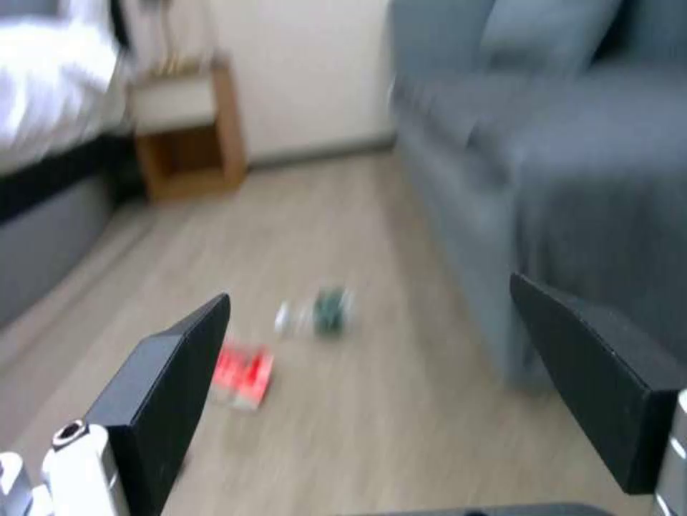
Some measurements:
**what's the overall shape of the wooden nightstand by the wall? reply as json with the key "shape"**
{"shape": "boxy"}

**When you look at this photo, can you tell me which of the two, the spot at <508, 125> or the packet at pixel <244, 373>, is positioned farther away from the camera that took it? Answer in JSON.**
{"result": "packet at pixel <244, 373>"}

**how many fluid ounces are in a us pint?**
there are 16 us fluid ounces in a us pint.

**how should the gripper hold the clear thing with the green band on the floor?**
gently, around its middle

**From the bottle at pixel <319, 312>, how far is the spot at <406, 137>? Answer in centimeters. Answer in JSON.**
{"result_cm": 61.3}

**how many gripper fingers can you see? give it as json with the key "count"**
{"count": 2}

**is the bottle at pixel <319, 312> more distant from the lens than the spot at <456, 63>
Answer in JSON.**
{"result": false}

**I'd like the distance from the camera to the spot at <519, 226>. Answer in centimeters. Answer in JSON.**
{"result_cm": 44.0}

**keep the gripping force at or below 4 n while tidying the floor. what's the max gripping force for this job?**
4 n

